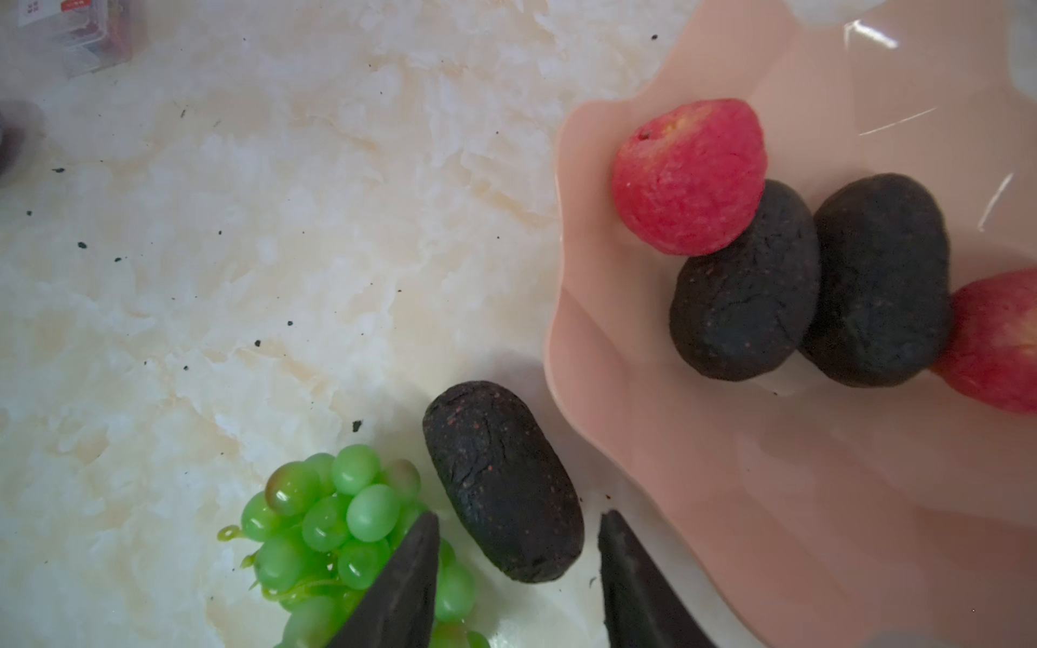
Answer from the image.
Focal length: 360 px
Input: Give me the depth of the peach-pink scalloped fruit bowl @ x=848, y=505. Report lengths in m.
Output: Depth: 0.148 m.
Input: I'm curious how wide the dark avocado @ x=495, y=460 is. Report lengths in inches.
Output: Probably around 1.7 in.
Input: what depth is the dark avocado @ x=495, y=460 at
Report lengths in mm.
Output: Maybe 142 mm.
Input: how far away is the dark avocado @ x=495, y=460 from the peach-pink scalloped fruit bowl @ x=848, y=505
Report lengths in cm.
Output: It comes to 14.5 cm.
